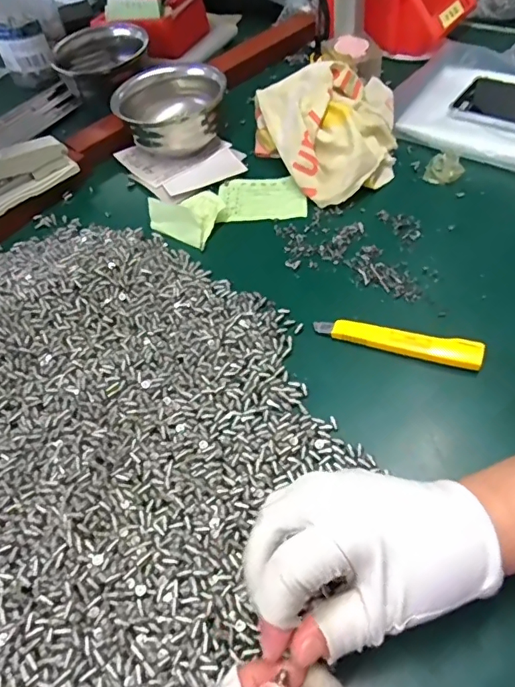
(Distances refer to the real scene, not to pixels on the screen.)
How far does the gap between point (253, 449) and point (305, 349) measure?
0.098m

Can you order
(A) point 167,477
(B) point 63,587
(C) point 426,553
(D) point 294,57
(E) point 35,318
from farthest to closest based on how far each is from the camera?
(D) point 294,57, (E) point 35,318, (A) point 167,477, (B) point 63,587, (C) point 426,553

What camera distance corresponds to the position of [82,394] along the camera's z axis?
398 mm

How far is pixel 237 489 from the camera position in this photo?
0.347m

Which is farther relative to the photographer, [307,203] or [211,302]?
[307,203]

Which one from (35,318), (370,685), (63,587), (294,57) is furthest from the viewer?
(294,57)

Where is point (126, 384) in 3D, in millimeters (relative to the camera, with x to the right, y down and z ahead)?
(-103, 32, 403)

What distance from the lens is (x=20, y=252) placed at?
51.9 centimetres

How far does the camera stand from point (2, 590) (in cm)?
32.1

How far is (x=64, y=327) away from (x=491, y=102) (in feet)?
1.779

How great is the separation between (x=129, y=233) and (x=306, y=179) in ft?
0.615

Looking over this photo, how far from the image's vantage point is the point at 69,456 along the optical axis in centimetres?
37.3

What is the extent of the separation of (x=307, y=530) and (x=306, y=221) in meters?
0.341

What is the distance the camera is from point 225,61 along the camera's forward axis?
753mm

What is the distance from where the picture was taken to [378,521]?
0.787 feet

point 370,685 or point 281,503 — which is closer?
point 281,503

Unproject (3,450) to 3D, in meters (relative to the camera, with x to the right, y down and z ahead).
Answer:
(-0.189, 0.079, 0.385)

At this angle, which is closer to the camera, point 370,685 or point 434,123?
point 370,685

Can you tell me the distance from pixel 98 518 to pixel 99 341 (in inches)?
6.01

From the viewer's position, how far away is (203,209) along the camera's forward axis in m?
0.511

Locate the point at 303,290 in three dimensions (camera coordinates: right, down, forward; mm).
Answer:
(40, -47, 451)

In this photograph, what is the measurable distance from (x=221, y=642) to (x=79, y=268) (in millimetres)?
327

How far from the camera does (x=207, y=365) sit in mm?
412
